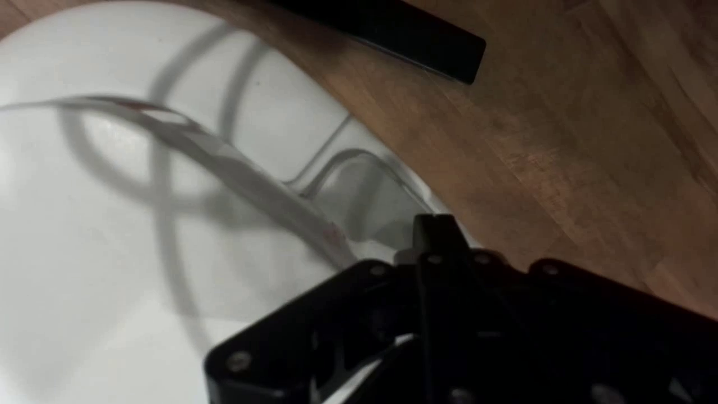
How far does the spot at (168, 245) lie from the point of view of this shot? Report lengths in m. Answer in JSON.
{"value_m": 0.153}
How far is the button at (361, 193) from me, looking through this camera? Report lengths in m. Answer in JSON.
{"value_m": 0.166}
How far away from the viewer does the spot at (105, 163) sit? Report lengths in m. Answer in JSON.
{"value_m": 0.144}
